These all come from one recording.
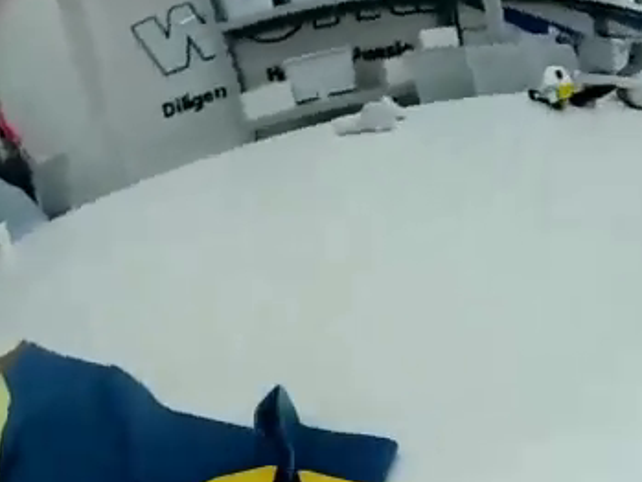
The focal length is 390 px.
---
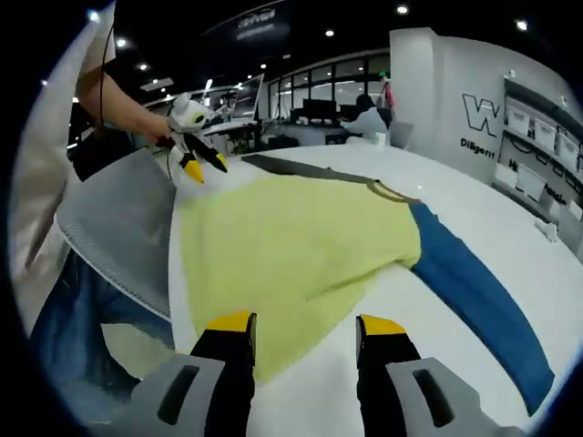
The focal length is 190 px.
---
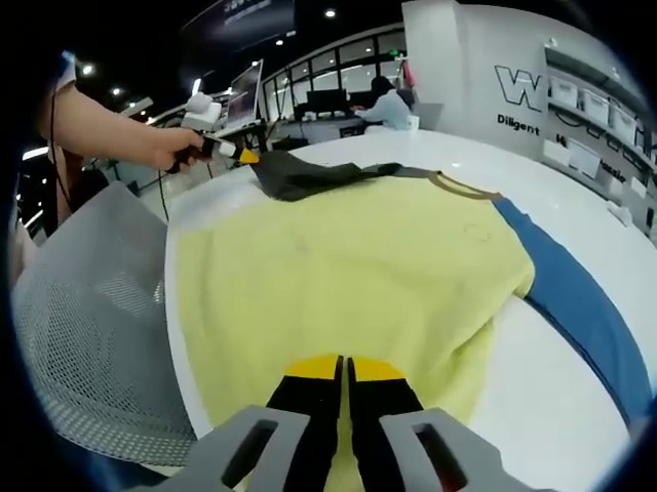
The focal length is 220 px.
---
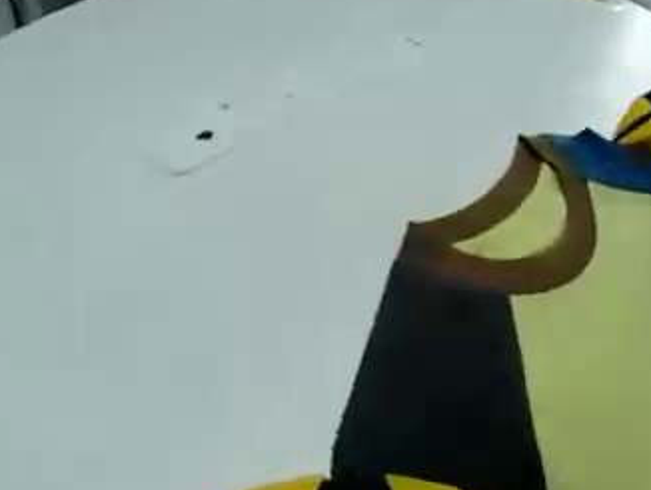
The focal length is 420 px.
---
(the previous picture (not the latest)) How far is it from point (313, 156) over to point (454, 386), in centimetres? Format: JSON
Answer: {"answer_cm": 58.5}
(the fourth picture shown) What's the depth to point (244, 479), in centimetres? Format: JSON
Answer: {"answer_cm": 11.5}
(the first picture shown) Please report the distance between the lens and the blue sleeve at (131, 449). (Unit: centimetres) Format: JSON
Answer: {"answer_cm": 16.8}
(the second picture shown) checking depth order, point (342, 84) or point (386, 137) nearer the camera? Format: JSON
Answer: {"answer": "point (386, 137)"}
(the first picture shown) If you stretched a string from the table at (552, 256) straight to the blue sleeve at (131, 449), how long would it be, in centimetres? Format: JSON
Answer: {"answer_cm": 30.2}
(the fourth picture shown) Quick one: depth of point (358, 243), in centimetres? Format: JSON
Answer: {"answer_cm": 18.3}
